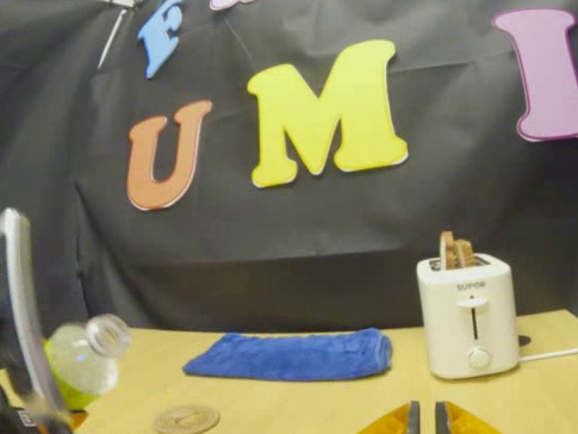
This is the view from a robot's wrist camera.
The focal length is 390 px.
<question>Tell me how far into the scene the surface at <430, 248> sits, measured from the camera. Reply in plain English.</question>
<answer>The camera is separated from the surface at <430, 248> by 65.4 cm.</answer>
<question>Is the surface at <399, 357> nearer to the camera than the surface at <429, 140>, or the other way round? Reply in plain English.</question>
<answer>In the depth comparison of the surface at <429, 140> and the surface at <399, 357>, the closer one is the surface at <399, 357>.</answer>
<question>Estimate depth: the surface at <124, 274>. Reply in plain English.</question>
<answer>The distance between the lens and the surface at <124, 274> is 106.7 cm.</answer>
<question>What's the distance to the surface at <309, 130> from the camera position? Reply in plain English.</question>
<answer>From the viewpoint of this photo, the surface at <309, 130> is 80.1 cm away.</answer>
<question>What's the distance from my viewpoint to the surface at <429, 190>? Reply in plain English.</question>
<answer>The surface at <429, 190> appears at a camera distance of 65.4 cm.</answer>
<question>How much distance separates the camera from the surface at <350, 279>? Reply in plain English.</question>
<answer>Looking through the camera, the surface at <350, 279> is about 72.8 cm away.</answer>
<question>Between the surface at <309, 130> and the surface at <124, 274>, how far is it? Reply in plain English.</question>
<answer>The surface at <309, 130> lies at a distance from the surface at <124, 274> of about 72.2 cm.</answer>
<question>how far between the surface at <399, 357> and the surface at <350, 279>
Reply in plain English.</question>
<answer>Measured point to point, the surface at <399, 357> and the surface at <350, 279> are 21.9 cm apart.</answer>
